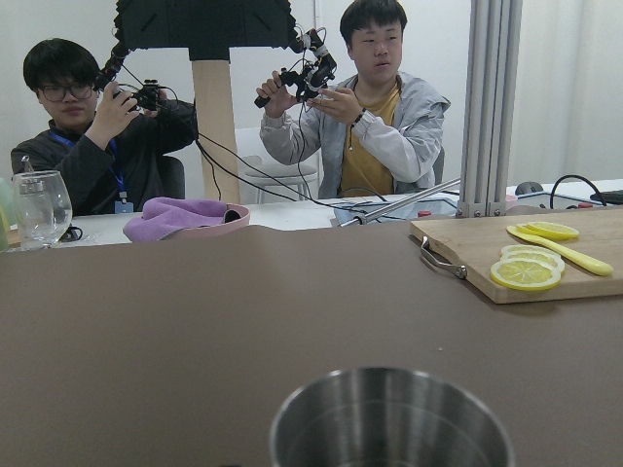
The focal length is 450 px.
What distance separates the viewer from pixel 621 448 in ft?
0.782

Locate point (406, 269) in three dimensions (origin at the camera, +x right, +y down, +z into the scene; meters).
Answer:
(0.104, 0.036, 0.500)

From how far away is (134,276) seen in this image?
50.3 centimetres

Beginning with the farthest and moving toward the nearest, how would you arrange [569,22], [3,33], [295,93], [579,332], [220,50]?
[569,22]
[3,33]
[295,93]
[220,50]
[579,332]

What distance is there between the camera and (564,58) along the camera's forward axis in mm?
2370

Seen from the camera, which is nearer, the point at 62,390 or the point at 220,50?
the point at 62,390

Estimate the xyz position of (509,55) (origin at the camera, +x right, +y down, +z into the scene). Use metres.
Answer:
(0.270, -0.247, 0.618)

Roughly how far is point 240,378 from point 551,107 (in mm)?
2656

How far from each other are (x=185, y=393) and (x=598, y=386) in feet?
0.875

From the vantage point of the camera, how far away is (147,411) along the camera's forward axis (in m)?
0.280

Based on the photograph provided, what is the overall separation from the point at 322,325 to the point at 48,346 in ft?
0.724

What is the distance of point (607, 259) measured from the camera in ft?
1.519

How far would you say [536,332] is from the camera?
358 millimetres

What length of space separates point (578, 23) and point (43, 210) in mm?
2648

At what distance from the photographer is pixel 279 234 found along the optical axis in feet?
2.093

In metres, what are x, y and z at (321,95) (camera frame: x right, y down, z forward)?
(0.027, -0.394, 1.270)

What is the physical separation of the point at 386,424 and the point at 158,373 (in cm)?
25.1

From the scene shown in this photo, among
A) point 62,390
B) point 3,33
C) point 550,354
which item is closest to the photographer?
point 62,390

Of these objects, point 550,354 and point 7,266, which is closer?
point 550,354

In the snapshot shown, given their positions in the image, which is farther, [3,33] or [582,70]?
[582,70]

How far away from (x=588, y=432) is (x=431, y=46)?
2607 mm

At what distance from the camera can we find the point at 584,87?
2.330m

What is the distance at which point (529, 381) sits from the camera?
0.297 m
